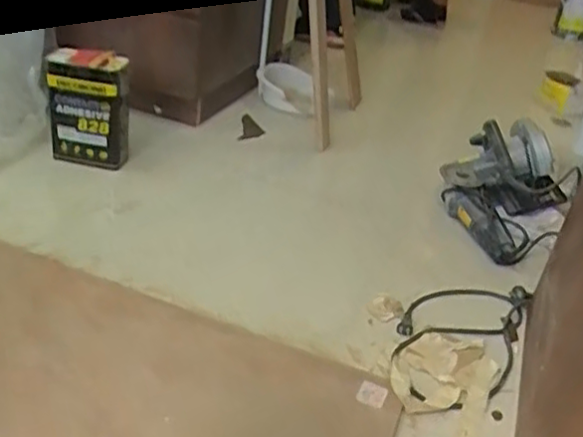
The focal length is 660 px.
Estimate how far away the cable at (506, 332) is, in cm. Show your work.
Edge pixels: (397, 324), (514, 359)
True size ≈ 20.7 cm
Size in pixels = sqrt((514 - 397)^2 + (359 - 324)^2) = 122 px
Depth = focal length * true size / size in pixels = 660 * 20.7 / 122 = 112.0 cm
